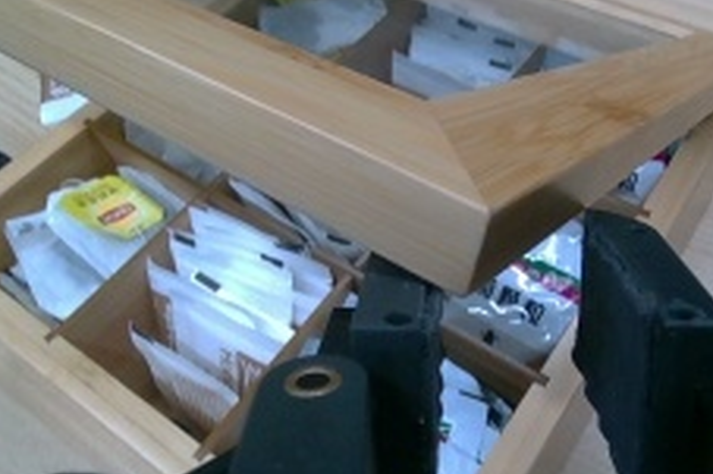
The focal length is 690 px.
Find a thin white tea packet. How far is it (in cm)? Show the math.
Pixel: (61, 274)
Opposite edges: (27, 279), (63, 245)
Size in the image = √((63 − 27)² + (279 − 245)²) = 50 px
True size ≈ 1.7 cm
Distance = focal length × true size ÷ size in the image = 690 × 1.7 ÷ 50 = 23.5 cm
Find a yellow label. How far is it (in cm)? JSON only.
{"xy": [105, 205], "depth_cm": 26.2}
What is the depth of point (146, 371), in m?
0.250
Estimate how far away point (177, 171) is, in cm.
26.0
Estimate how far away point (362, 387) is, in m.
0.068
